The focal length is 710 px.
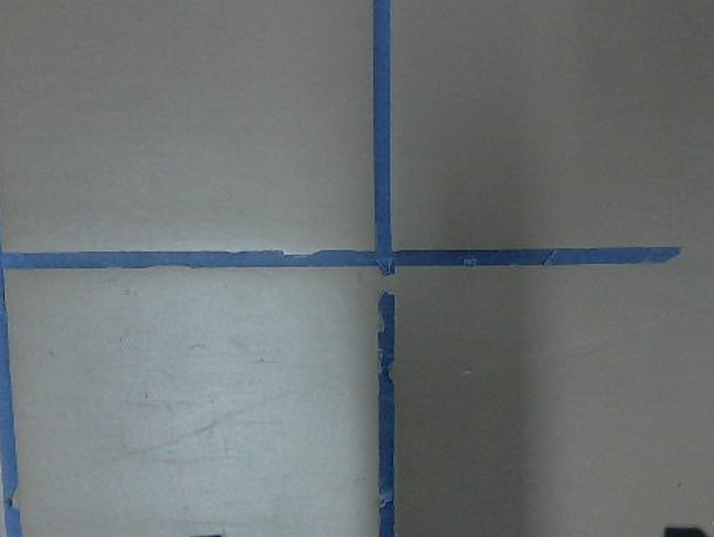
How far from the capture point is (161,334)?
45.2cm

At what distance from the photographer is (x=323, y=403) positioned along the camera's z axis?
1.498 ft

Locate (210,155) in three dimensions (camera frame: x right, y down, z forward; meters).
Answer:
(-0.089, -0.069, 0.439)

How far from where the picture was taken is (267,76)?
0.433m

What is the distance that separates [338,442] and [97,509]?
0.533ft

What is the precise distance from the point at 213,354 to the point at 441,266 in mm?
154

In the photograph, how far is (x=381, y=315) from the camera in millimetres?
450

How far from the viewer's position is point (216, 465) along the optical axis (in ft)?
1.516

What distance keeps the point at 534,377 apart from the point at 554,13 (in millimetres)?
225

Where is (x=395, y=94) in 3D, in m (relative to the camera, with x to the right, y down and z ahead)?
(0.023, -0.105, 0.434)

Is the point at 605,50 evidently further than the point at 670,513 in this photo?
No

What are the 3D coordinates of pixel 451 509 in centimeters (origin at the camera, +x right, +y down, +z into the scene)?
(6.2, 15.9, 46.4)

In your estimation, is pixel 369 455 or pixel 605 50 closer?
pixel 605 50

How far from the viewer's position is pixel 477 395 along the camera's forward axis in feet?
1.494

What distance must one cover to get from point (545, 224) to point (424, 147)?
0.293 ft

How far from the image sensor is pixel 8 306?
45.1 centimetres

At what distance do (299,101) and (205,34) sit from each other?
6.7 cm

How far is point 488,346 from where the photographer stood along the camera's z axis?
1.481ft

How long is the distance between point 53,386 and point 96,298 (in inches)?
2.51

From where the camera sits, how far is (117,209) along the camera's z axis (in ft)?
1.455
